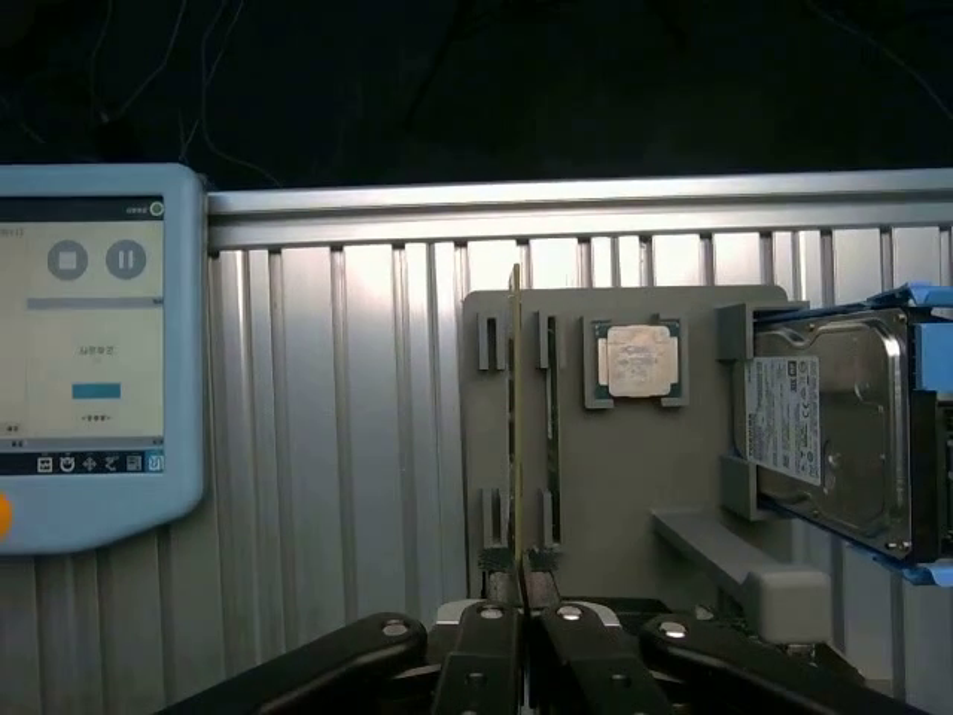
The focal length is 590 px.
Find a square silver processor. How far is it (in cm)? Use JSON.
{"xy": [639, 362], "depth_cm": 35.8}
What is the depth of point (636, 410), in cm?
37.1
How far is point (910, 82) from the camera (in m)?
1.237
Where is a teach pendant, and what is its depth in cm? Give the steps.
Position in the image: (90, 359)
Endpoints: (102, 166), (102, 544)
Apparent size = 544 - 166 = 378 px
Physical size ~ 22.0 cm
Distance from the camera = focal length * physical size / apparent size = 590 * 22.0 / 378 = 34.3 cm
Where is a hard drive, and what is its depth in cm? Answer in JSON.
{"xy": [827, 432], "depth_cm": 26.9}
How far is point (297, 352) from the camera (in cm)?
37.7
